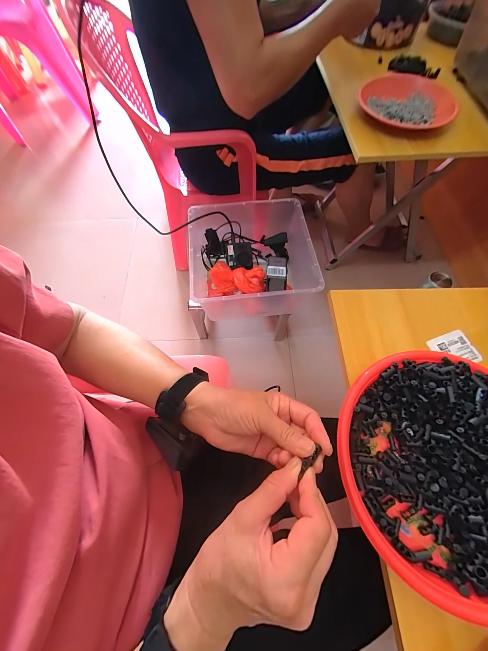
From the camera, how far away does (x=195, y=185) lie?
2.497 feet

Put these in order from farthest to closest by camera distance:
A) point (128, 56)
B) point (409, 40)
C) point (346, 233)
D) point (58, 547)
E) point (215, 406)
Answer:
point (346, 233), point (409, 40), point (128, 56), point (215, 406), point (58, 547)

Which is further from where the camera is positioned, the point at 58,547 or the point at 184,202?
the point at 184,202

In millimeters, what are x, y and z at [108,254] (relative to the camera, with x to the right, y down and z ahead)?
(-601, -315, 1146)

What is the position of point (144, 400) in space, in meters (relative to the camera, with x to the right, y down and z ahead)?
(-0.114, 0.085, 0.296)

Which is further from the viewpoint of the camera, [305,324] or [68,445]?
[305,324]

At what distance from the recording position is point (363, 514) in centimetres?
26.1

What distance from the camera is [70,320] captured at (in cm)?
30.5

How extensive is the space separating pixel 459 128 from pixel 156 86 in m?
0.601

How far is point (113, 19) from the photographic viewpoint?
61.2 centimetres

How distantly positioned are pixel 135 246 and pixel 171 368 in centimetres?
99.2

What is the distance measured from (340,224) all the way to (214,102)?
79.4 centimetres

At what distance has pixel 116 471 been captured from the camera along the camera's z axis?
0.252 m

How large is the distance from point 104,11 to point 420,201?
1.230 meters

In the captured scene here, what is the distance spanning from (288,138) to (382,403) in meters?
0.714

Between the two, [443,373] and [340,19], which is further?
[340,19]

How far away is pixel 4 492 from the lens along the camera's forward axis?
16.7 cm

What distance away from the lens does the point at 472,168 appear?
0.889m

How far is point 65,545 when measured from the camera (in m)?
0.183

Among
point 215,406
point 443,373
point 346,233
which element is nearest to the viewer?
point 215,406

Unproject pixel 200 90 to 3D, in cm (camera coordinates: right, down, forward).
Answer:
(-7.2, -38.7, 42.7)

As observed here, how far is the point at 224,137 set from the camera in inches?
22.95

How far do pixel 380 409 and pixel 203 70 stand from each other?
0.496 meters
